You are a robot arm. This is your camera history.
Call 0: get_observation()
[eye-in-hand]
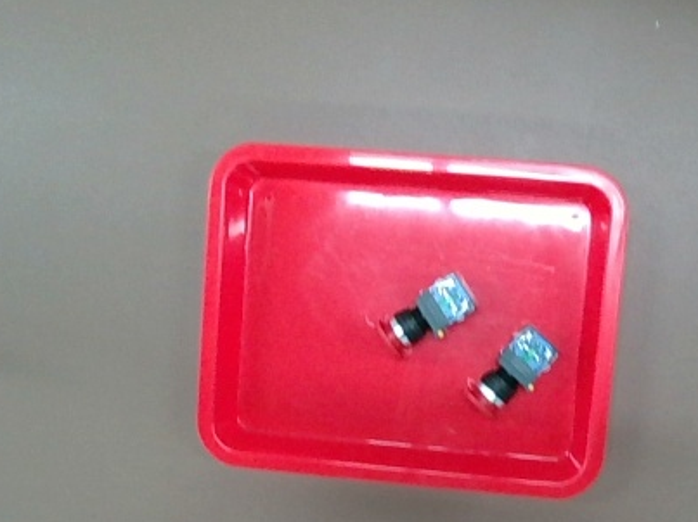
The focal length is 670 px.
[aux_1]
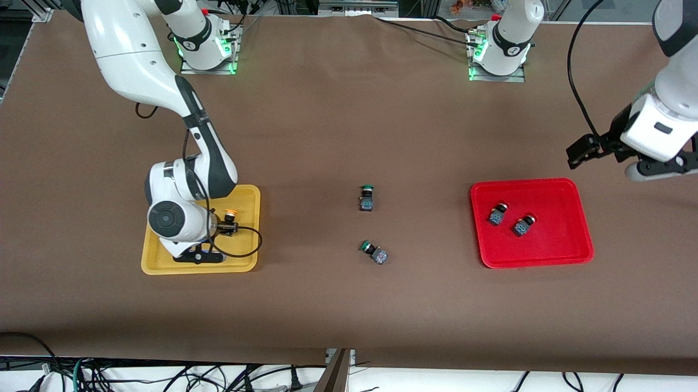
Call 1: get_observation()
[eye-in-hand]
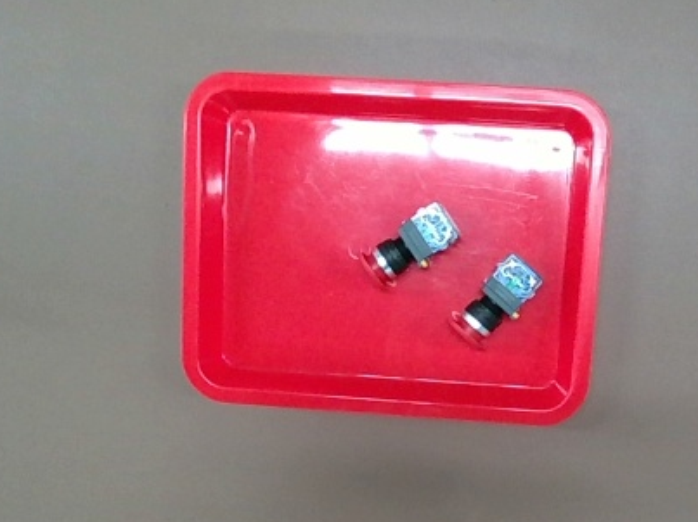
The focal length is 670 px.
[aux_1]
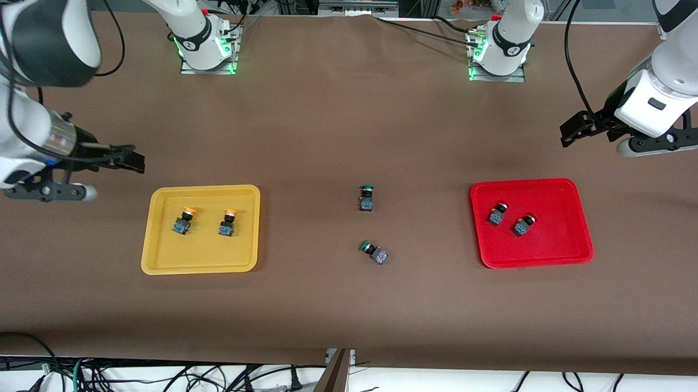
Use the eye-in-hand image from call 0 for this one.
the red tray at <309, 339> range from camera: 0.57 metres
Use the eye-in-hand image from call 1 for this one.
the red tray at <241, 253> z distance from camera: 0.56 metres
